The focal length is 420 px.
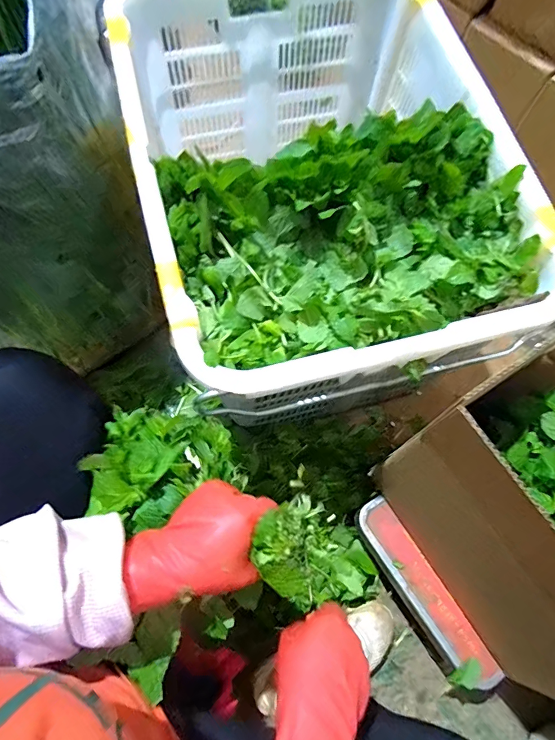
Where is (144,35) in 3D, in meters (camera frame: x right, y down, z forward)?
(-0.202, -0.500, 0.683)

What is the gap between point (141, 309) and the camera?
696mm

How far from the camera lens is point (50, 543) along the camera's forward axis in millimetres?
308

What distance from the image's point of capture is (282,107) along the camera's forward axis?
862mm

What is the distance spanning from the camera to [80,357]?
2.229 ft

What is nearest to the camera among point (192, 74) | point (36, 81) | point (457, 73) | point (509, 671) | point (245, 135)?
point (36, 81)

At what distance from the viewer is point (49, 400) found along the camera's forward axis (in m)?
0.407

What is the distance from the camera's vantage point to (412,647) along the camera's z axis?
620 mm

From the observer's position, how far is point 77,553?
301 mm

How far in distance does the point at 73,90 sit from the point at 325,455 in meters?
0.588

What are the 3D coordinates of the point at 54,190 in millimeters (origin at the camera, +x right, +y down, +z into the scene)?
(-257, -203, 499)

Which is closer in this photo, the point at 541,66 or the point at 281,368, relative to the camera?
the point at 281,368

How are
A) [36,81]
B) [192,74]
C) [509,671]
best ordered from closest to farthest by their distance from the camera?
[36,81] → [509,671] → [192,74]

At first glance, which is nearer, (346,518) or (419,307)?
(419,307)

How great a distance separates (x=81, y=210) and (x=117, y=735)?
54.1 centimetres

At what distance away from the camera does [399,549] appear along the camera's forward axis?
0.595 meters

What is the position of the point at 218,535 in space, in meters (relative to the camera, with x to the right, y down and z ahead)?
(-0.048, 0.136, 0.327)

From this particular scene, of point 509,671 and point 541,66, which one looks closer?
point 509,671

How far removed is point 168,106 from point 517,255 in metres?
0.651

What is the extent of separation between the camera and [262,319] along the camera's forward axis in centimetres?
50.5

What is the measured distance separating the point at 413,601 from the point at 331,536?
0.145m

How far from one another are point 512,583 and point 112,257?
68.5cm

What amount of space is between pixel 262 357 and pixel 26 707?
36.5cm
